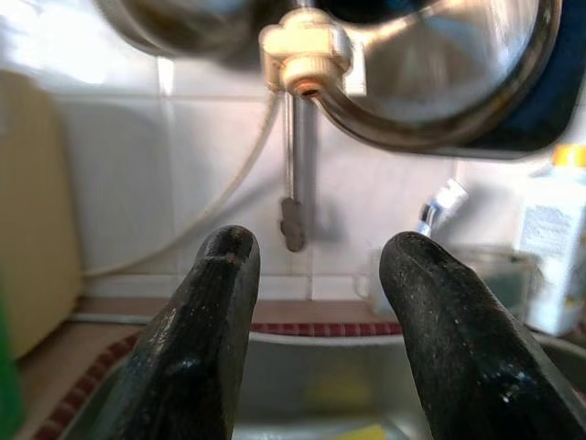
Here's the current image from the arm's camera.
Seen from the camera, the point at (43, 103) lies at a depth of 0.405 m.
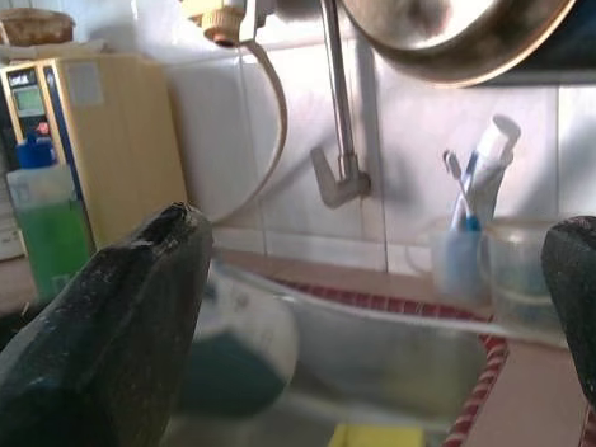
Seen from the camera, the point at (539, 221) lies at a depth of 0.466 m.
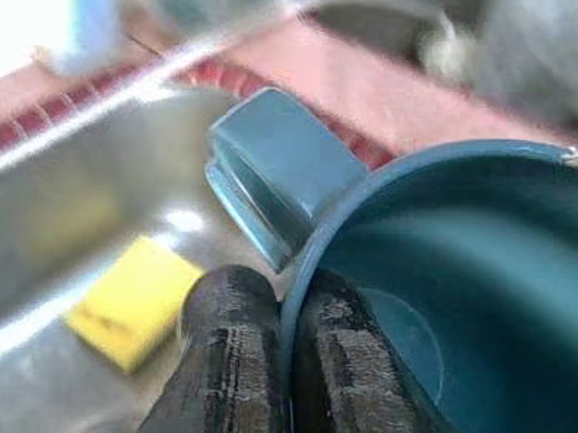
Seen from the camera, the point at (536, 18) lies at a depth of 0.572 m.
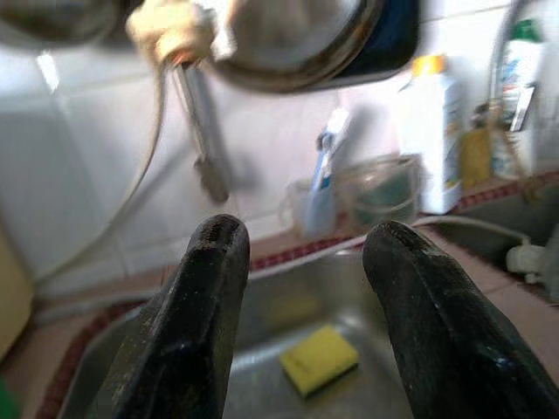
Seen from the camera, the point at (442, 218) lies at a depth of 0.521 m.
